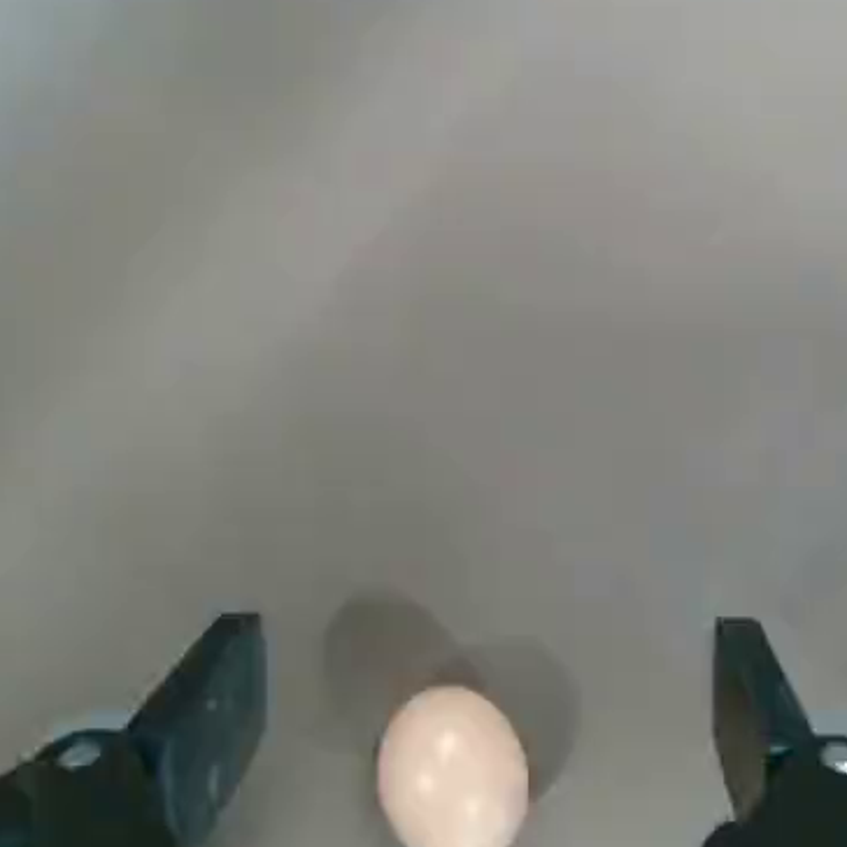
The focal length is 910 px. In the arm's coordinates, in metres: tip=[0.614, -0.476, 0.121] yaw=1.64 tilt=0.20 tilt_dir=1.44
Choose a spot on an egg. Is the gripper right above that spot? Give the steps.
Egg: at (452, 762)
Where the gripper would land: (444, 462)
Error right in the picture ≈ -0.002 m
Error up in the picture ≈ -0.076 m
Picture right, in the arm's axes = (cos(yaw), sin(yaw)) = (cos(1.64), sin(1.64)) = (-0.069, 0.998)
Picture up, in the arm's axes = (-sin(yaw), cos(yaw)) = (-0.998, -0.069)
Move = error right * picture right + error up * picture up = -0.002 * (-0.069, 0.998) + (-0.076) * (-0.998, -0.069) = (0.076, 0.003) m
New position = tip + move = (0.614, -0.476) + (0.076, 0.003) = (0.690, -0.473) m
Distance to move = sqrt(0.076^2 + 0.003^2) = 0.076 m
Lined up (within 0.02 m)? 0.076 >= 0.02, so no
